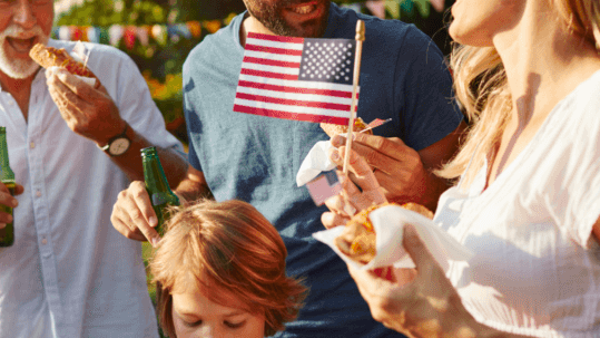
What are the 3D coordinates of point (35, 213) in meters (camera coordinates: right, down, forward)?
(-1.02, 0.17, 3.16)

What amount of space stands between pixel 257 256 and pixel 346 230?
709 millimetres

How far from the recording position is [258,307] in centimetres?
223

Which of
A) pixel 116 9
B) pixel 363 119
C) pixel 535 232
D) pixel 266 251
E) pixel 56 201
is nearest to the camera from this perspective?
pixel 535 232

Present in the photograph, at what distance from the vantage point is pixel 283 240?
2635 millimetres

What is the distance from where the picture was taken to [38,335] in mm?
3096

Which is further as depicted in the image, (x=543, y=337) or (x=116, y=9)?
(x=116, y=9)

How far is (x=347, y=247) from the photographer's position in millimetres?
1559

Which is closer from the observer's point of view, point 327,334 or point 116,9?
point 327,334

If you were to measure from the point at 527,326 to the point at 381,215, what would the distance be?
0.41 metres

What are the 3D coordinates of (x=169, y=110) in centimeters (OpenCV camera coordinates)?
(-171, -76, 1093)

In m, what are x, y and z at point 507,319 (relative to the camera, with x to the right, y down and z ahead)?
(0.40, 0.29, 1.64)

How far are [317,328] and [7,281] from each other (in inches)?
50.5

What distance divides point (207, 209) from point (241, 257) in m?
0.19

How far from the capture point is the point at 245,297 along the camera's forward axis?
2198 mm

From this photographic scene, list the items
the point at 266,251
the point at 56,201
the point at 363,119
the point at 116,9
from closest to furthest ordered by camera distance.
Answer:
the point at 266,251 → the point at 363,119 → the point at 56,201 → the point at 116,9

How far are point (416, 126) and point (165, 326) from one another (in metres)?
1.00

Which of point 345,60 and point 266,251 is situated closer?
point 266,251

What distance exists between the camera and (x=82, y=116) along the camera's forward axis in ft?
9.56

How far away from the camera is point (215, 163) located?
2903 millimetres

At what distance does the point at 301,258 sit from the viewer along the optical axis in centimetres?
264

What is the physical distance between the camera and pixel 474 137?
81.0 inches

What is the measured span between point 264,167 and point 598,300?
142cm
